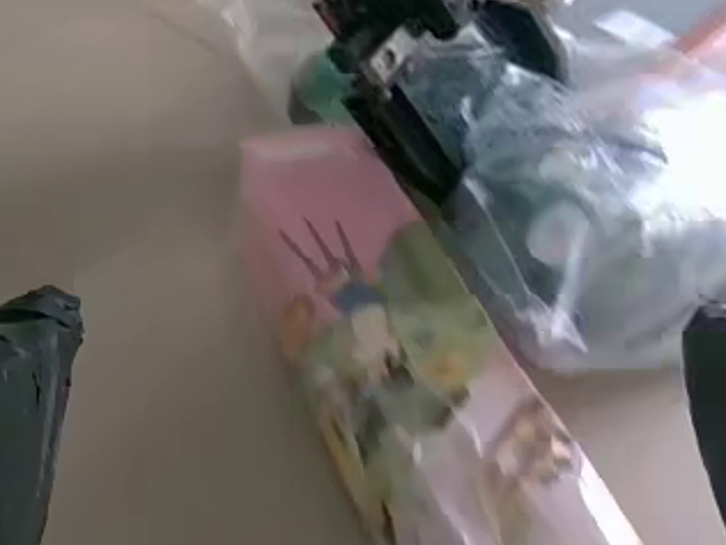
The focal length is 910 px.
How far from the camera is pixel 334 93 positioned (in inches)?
13.05

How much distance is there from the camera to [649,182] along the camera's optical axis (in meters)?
0.29

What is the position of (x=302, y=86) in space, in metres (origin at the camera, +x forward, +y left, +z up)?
(0.354, 0.024, 0.073)

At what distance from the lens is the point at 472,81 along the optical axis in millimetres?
313

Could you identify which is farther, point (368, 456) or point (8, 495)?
point (368, 456)

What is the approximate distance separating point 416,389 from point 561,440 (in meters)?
0.04

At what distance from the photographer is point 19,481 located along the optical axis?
0.08m

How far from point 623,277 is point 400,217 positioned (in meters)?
0.07

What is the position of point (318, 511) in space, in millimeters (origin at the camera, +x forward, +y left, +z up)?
(270, 14, -71)

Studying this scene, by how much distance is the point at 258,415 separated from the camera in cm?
28.9

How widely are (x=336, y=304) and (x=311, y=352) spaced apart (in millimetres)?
18

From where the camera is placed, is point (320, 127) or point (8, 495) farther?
point (320, 127)

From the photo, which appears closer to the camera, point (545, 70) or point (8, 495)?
point (8, 495)

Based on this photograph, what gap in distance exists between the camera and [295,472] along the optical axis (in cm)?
27.7

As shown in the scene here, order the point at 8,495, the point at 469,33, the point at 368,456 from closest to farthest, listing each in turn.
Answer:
the point at 8,495 → the point at 368,456 → the point at 469,33

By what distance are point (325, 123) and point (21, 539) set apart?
0.27m

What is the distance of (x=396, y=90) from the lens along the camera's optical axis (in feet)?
1.01

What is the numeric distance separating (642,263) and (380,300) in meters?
0.08

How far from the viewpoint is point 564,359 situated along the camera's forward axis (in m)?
0.29

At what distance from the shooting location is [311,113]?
1.181ft

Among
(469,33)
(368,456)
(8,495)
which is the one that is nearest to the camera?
(8,495)

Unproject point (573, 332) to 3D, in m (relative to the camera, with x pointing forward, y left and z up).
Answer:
(0.289, -0.065, -0.019)

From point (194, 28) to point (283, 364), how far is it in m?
0.21
